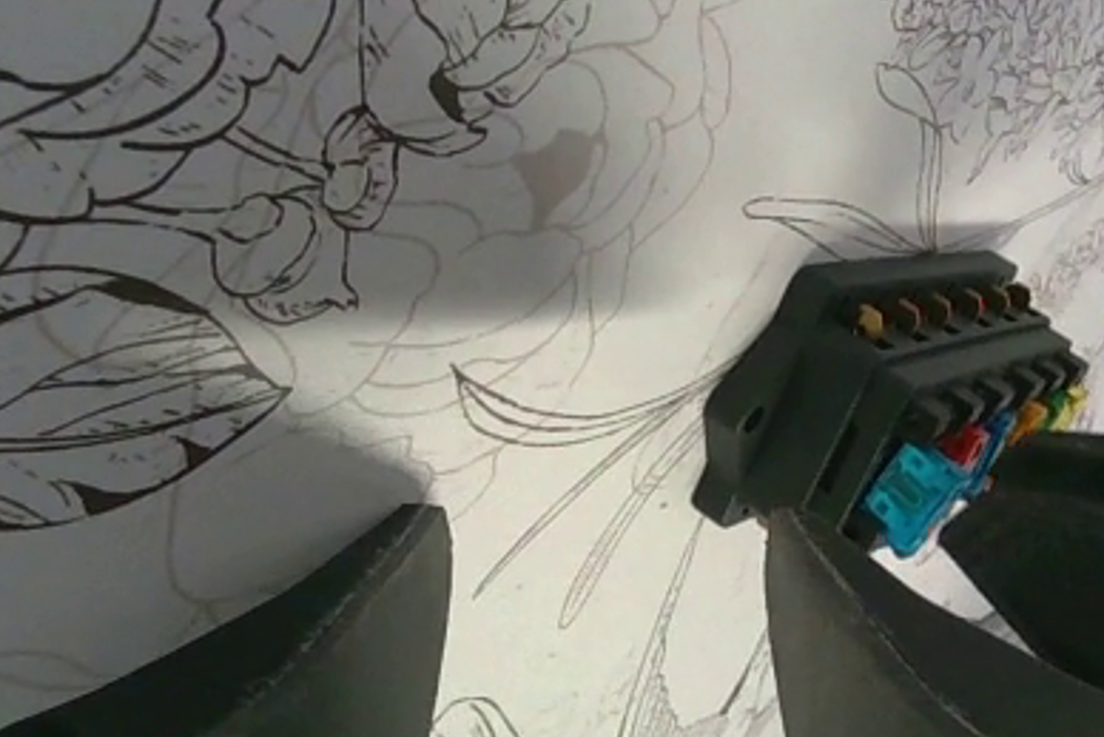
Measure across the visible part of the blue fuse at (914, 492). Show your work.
True size ≈ 1.8 cm
Opposite edges: (882, 533), (942, 457)
Size in pixels = √((942 − 882)² + (533 − 457)²) = 97 px
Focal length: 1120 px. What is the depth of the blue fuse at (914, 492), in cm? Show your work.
Distance from the camera = focal length × true size ÷ size in pixels = 1120 × 1.8 ÷ 97 = 20.8 cm
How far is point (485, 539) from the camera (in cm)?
16.7
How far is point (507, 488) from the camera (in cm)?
16.4
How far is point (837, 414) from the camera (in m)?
0.193
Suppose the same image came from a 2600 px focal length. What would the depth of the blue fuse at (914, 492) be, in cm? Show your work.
Distance from the camera = focal length × true size ÷ size in pixels = 2600 × 1.8 ÷ 97 = 48.2 cm
